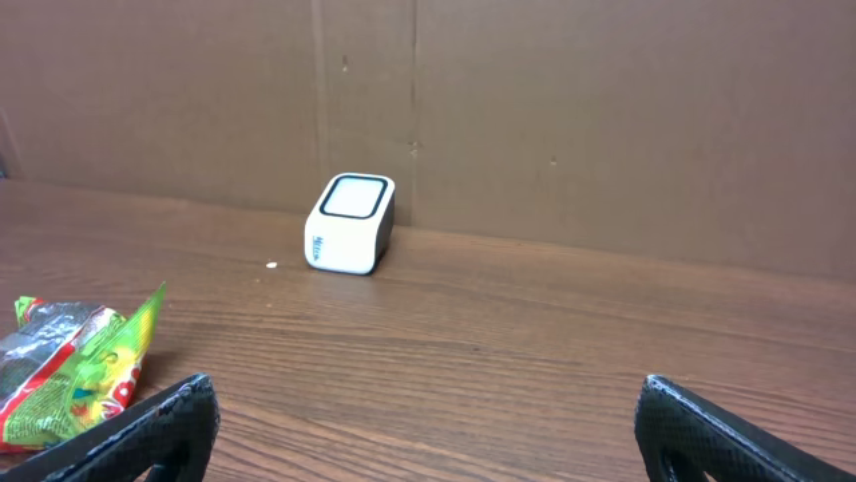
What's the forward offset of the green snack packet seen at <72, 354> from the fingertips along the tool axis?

17.5 cm

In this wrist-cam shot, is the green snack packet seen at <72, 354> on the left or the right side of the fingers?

Left

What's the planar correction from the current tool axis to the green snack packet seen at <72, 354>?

Left: 25.6 cm / down: 13.4 cm

